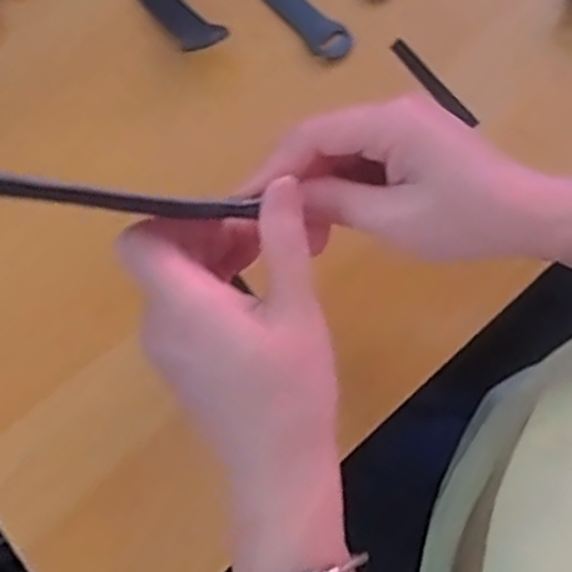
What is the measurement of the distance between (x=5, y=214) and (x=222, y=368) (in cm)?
20.3

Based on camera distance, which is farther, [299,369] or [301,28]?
[301,28]

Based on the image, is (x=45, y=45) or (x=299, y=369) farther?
(x=45, y=45)

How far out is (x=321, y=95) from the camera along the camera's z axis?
43.1 centimetres

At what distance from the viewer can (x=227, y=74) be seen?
0.450 metres

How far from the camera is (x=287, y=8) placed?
439 mm

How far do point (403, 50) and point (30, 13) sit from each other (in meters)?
0.228

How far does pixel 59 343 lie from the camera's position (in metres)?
0.434

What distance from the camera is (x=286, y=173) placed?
0.298 meters

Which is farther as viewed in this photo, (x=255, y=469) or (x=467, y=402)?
(x=467, y=402)

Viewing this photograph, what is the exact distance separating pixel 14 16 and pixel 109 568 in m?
0.309

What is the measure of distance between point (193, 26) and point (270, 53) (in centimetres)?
4.8

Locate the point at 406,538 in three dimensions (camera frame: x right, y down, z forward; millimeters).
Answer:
(73, 144, 475)

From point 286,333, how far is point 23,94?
0.259 m

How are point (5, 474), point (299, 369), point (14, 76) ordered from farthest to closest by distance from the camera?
point (14, 76) > point (5, 474) > point (299, 369)

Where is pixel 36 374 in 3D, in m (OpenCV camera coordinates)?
(-0.127, 0.042, 0.430)

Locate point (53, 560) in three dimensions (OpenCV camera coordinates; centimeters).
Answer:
(-10.8, 12.5, 40.9)

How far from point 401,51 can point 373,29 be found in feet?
0.073

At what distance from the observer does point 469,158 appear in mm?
300

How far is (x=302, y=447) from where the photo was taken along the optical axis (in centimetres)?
30.1

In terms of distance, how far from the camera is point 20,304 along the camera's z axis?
1.429 ft

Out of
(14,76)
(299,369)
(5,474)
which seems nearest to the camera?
(299,369)

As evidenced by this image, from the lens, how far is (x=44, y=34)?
45.7 cm
